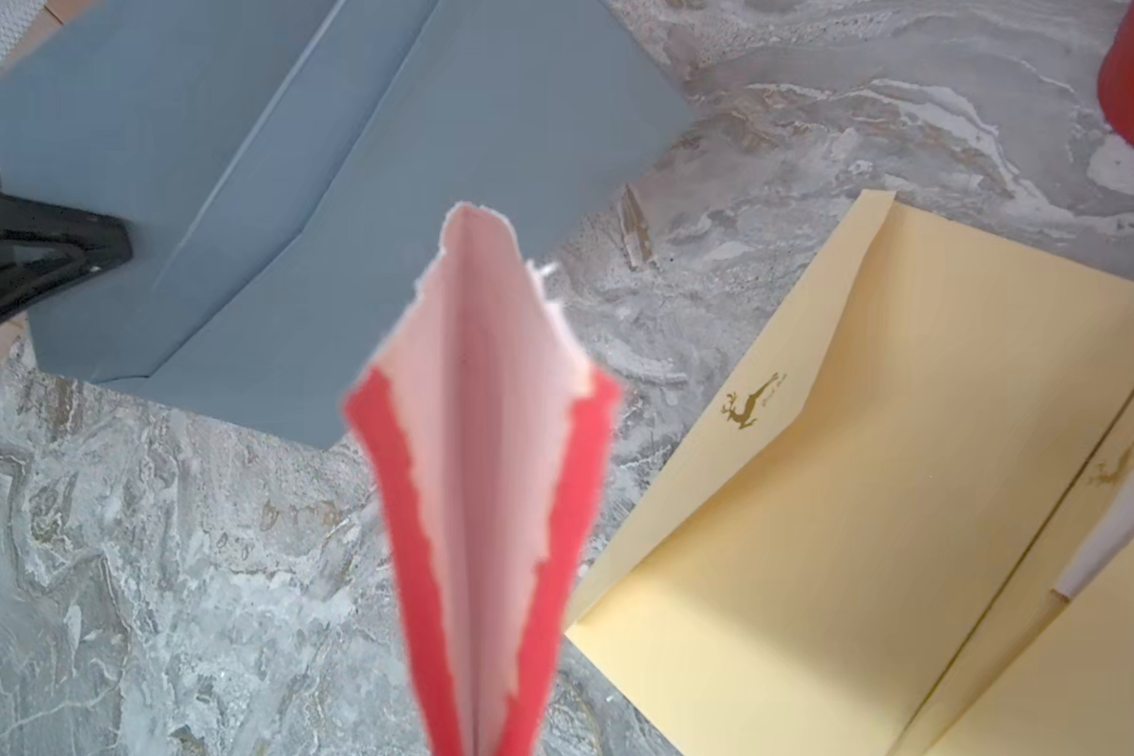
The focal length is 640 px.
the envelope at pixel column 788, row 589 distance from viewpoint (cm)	23.8
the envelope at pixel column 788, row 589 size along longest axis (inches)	8.8
